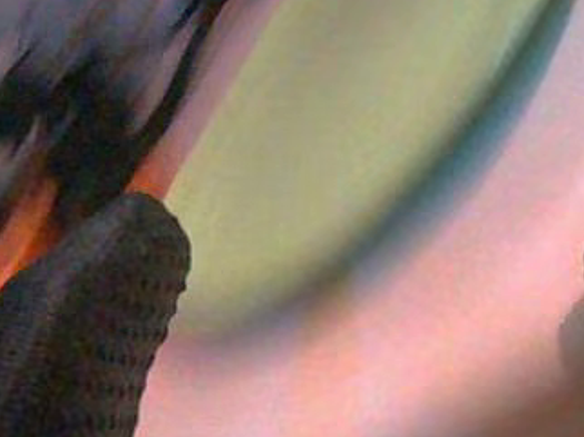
Input: What's the spatial distance between the point at (296, 412) and the point at (474, 274) in cm? Return JSON.
Output: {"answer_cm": 6.4}
Input: What's the spatial distance between the point at (463, 271) and the point at (441, 269) in cm? Return JSON.
Output: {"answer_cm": 0.8}
Input: What's the spatial distance between the point at (461, 231) and the point at (131, 320) in cm? Return JSON.
Output: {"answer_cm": 9.7}
Input: From the camera, how far is the point at (461, 231) in cm? Return JSON.
Output: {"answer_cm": 16.5}
Input: camera to the point at (463, 271) distance pls
(Unit: cm) Return JSON.
Output: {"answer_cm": 15.9}
Input: Find the distance between the point at (131, 320) and the camera. (Unit: cm) Return JSON.
Output: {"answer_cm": 8.7}
Input: i need the depth for the point at (441, 269)
(Unit: cm) Return JSON.
Output: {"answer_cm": 16.6}
